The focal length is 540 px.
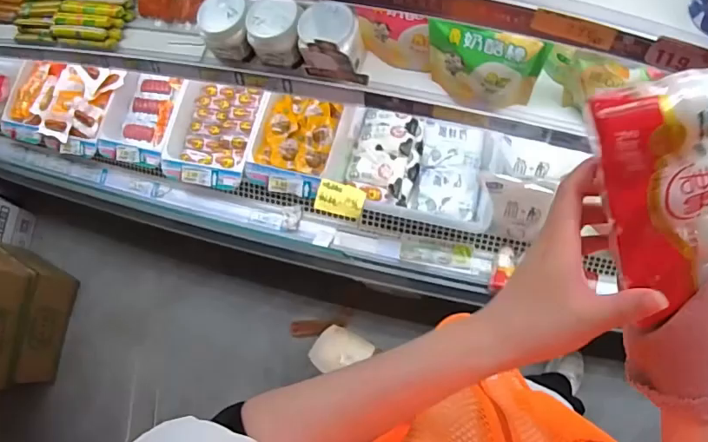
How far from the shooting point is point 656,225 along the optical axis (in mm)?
272

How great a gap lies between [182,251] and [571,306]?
117.3 cm

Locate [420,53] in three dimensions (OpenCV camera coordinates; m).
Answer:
(0.090, -0.242, 0.743)

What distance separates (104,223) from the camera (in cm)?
125.5

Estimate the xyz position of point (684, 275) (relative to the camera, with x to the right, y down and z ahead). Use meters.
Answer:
(0.206, 0.036, 0.290)

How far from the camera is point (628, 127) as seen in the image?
246 millimetres

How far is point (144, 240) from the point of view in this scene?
128.8cm

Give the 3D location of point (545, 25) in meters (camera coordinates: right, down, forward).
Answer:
(0.193, -0.207, 0.507)

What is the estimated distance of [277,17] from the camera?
738 mm

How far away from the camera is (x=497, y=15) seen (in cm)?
52.2

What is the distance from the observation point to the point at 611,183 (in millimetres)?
271

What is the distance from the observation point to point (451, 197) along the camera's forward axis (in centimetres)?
100.5

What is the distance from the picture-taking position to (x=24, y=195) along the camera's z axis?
123.5 centimetres
